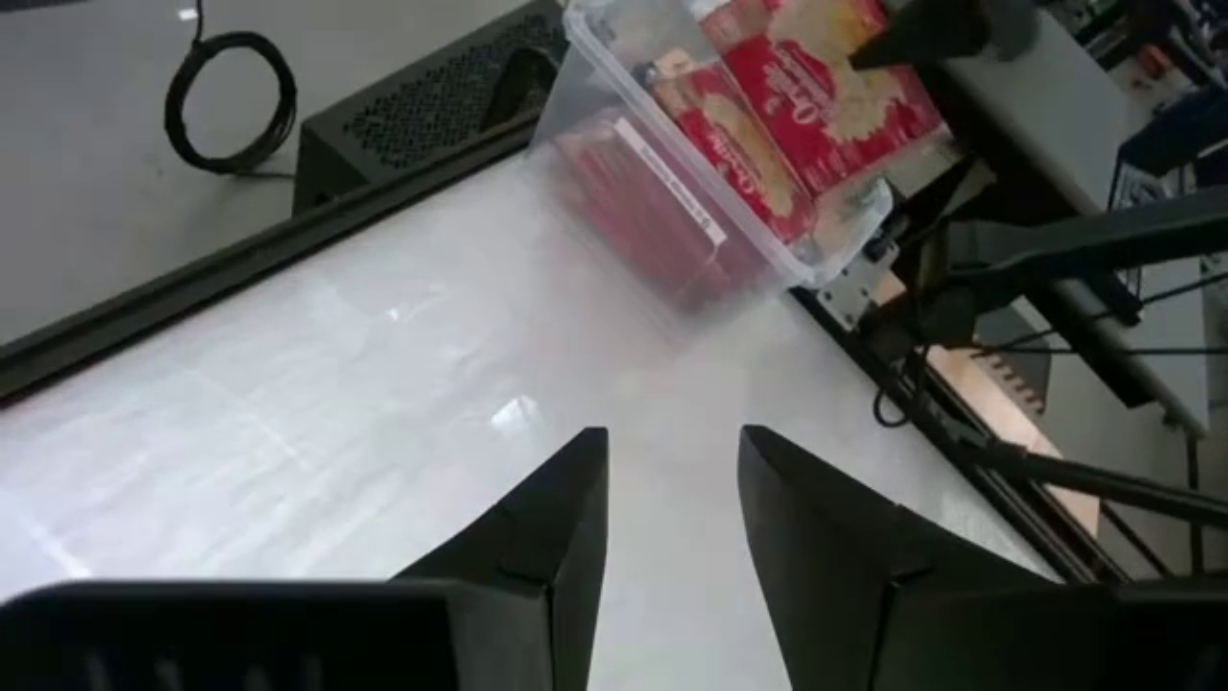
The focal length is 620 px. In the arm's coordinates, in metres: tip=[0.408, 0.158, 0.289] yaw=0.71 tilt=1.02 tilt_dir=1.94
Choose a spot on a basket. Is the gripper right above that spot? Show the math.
Basket: at (636, 106)
Going straight down, the gripper lands at: (372, 657)
Offset right in the image ≈ 0.068 m
Offset up in the image ≈ 0.304 m
Image right, in the arm's axes = (cos(yaw), sin(yaw)) = (cos(0.71), sin(0.71)) = (0.758, 0.652)
Image up, in the arm's axes = (-sin(yaw), cos(yaw)) = (-0.652, 0.758)
Move = offset right · image right + offset up · image up = 0.068 · (0.758, 0.652) + 0.304 · (-0.652, 0.758) = (-0.147, 0.275) m
New position = tip + move = (0.408, 0.158) + (-0.147, 0.275) = (0.261, 0.433) m
Distance to move = √((-0.147)² + 0.275²) = 0.312 m
Lined up (within 0.02 m)? 0.312 ≥ 0.02, so no
